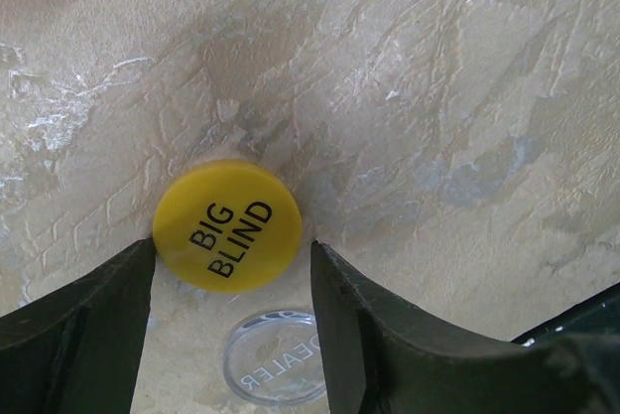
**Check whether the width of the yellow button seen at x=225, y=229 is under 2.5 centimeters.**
No.

